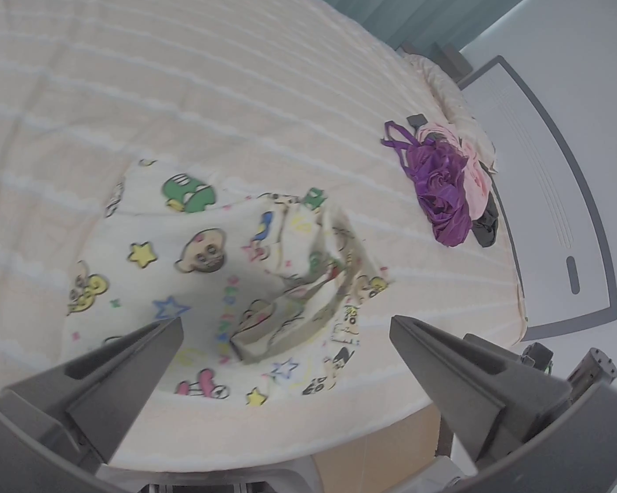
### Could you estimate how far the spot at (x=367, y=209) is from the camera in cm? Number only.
37

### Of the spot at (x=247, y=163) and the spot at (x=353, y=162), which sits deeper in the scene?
spot at (x=353, y=162)

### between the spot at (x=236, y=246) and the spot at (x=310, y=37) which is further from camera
spot at (x=310, y=37)

